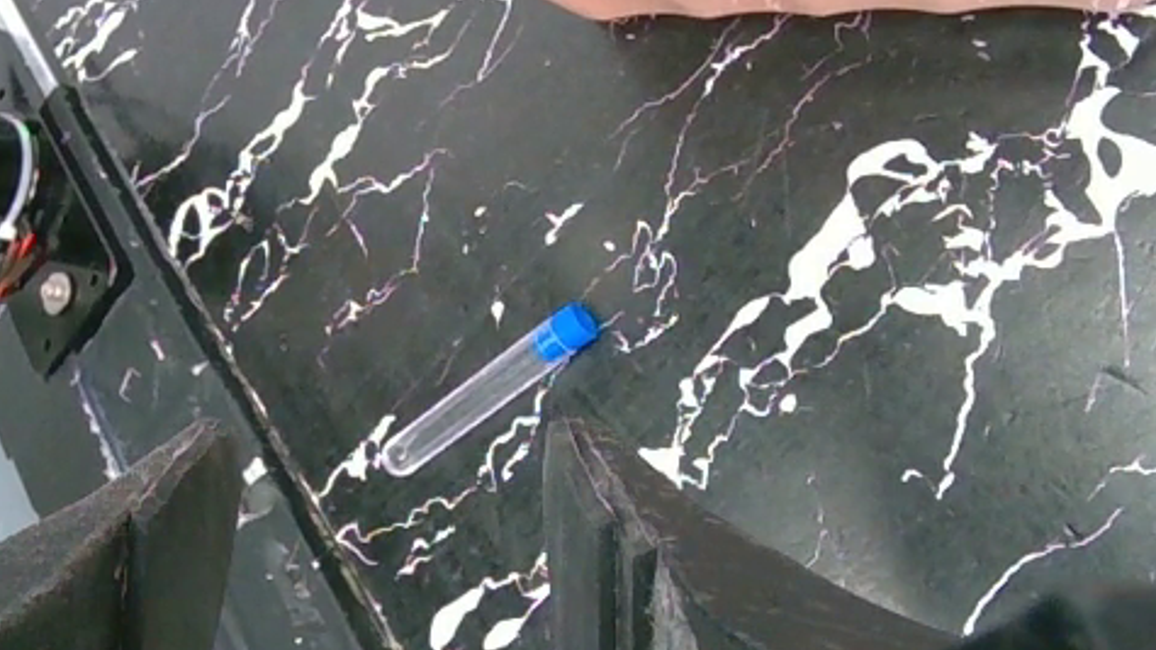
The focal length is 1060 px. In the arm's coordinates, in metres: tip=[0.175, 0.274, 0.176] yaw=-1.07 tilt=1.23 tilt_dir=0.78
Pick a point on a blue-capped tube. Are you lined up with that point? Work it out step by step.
Blue-capped tube: at (485, 390)
Where the gripper would land if lowered straight down: (785, 502)
Offset right in the image: about -0.089 m
Offset up in the image: about 0.039 m
Image right, in the arm's axes = (cos(yaw), sin(yaw)) = (cos(-1.07), sin(-1.07)) = (0.480, -0.877)
Image up, in the arm's axes = (-sin(yaw), cos(yaw)) = (0.877, 0.480)
Move = offset right * image right + offset up * image up = -0.089 * (0.480, -0.877) + 0.039 * (0.877, 0.480) = (-0.009, 0.097) m
Target = tip + move = (0.175, 0.274) + (-0.009, 0.097) = (0.166, 0.371) m
Length of the move = sqrt((-0.009)^2 + 0.097^2) = 0.097 m
Lined up (within 0.02 m)? 0.097 >= 0.02, so no
